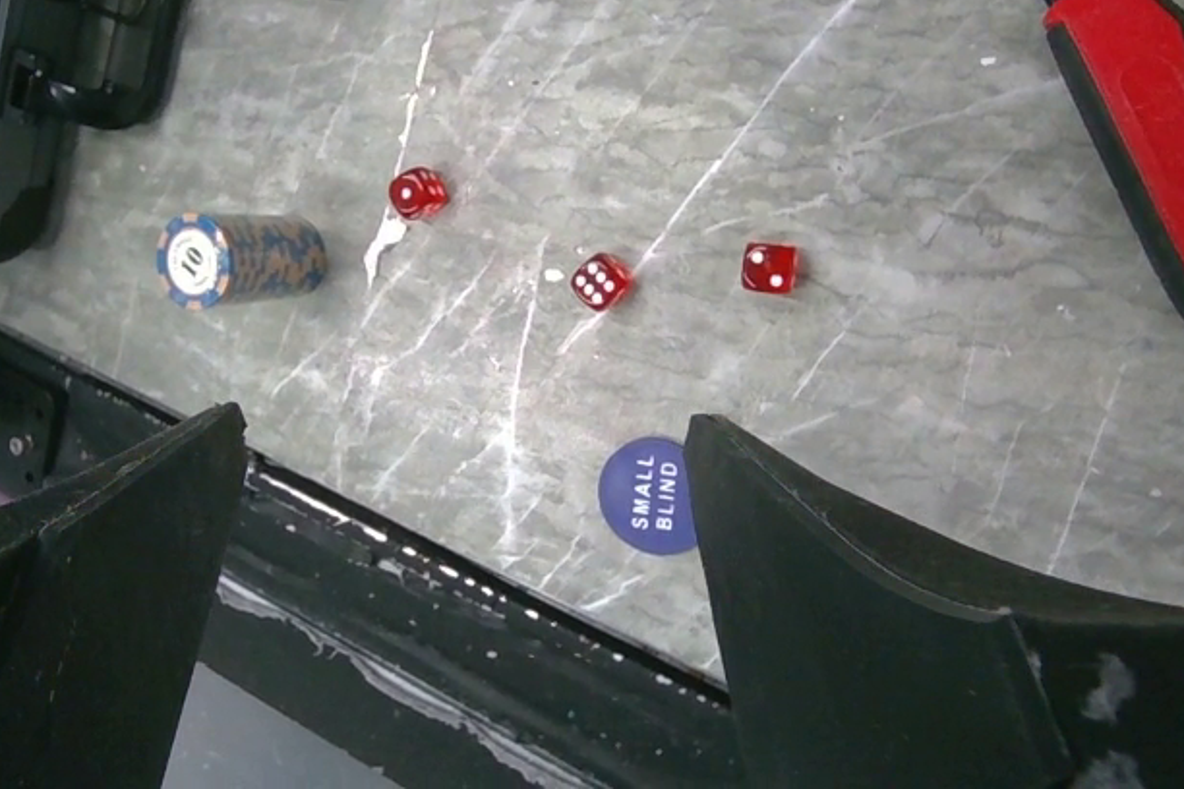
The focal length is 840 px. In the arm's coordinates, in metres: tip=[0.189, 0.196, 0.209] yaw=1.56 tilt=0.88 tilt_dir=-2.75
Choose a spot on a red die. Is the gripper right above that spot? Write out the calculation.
Red die: at (600, 281)
Spot straight below the gripper: (701, 330)
Offset right in the image: about -0.035 m
Offset up in the image: about 0.020 m
Image right, in the arm's axes = (cos(yaw), sin(yaw)) = (cos(1.56), sin(1.56)) = (0.011, 1.000)
Image up, in the arm's axes = (-sin(yaw), cos(yaw)) = (-1.000, 0.011)
Move = offset right * image right + offset up * image up = -0.035 * (0.011, 1.000) + 0.020 * (-1.000, 0.011) = (-0.020, -0.035) m
Goal = tip + move = (0.189, 0.196) + (-0.020, -0.035) = (0.169, 0.161) m
Length of the move = sqrt((-0.020)^2 + (-0.035)^2) = 0.040 m
Lined up (within 0.02 m)? 0.040 >= 0.02, so no
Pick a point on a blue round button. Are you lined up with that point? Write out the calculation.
Blue round button: at (645, 509)
Spot straight below the gripper: (701, 330)
Offset right in the image: about -0.020 m
Offset up in the image: about -0.073 m
Image right, in the arm's axes = (cos(yaw), sin(yaw)) = (cos(1.56), sin(1.56)) = (0.011, 1.000)
Image up, in the arm's axes = (-sin(yaw), cos(yaw)) = (-1.000, 0.011)
Move = offset right * image right + offset up * image up = -0.020 * (0.011, 1.000) + (-0.073) * (-1.000, 0.011) = (0.073, -0.021) m
Goal = tip + move = (0.189, 0.196) + (0.073, -0.021) = (0.262, 0.175) m
Length of the move = sqrt(0.073^2 + (-0.021)^2) = 0.076 m
Lined up (within 0.02 m)? 0.076 >= 0.02, so no
